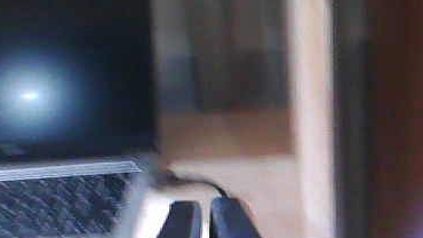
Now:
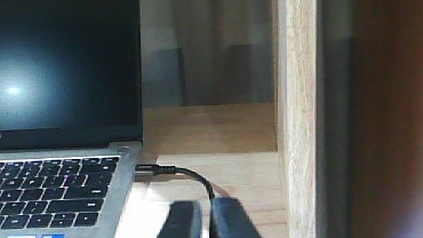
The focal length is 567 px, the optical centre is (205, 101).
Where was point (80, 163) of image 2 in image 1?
[94, 170]
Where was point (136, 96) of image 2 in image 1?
[151, 106]
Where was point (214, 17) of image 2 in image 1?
[227, 24]
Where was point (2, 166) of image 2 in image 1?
[20, 177]
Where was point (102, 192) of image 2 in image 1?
[116, 200]
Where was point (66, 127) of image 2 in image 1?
[83, 138]
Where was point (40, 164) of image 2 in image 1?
[56, 173]
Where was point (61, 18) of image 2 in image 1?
[75, 31]
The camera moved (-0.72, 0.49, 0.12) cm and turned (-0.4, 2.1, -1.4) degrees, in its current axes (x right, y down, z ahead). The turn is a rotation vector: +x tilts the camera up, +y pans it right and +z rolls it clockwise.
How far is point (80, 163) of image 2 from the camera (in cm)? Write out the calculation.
Same point in image 1: (94, 170)
Lens distortion: small
Without the rotation = (94, 170) rotated by (0.4, -2.1, 1.4) degrees = (71, 164)
Shift in x = 71 - 80 = -9 px, too small to triangulate
Depth: about 56.9 cm
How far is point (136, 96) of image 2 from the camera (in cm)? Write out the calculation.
Same point in image 1: (151, 106)
Lens distortion: small
Without the rotation = (151, 106) rotated by (0.4, -2.1, 1.4) degrees = (130, 100)
Shift in x = 130 - 136 = -6 px, too small to triangulate
Depth: about 61.4 cm
